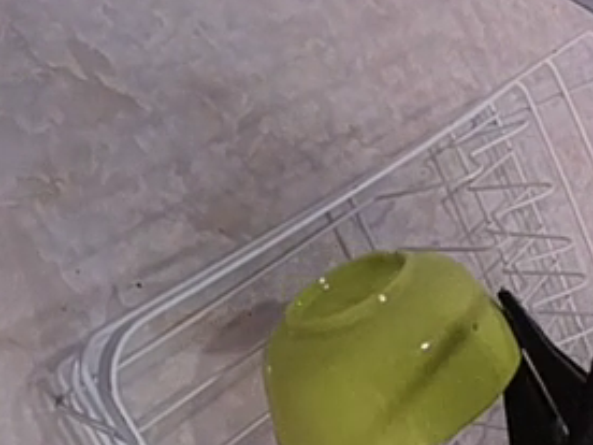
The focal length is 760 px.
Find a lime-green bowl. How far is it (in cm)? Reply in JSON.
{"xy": [392, 349], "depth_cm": 26.0}
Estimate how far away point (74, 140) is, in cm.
35.9
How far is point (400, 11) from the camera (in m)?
0.524
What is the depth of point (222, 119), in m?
0.411
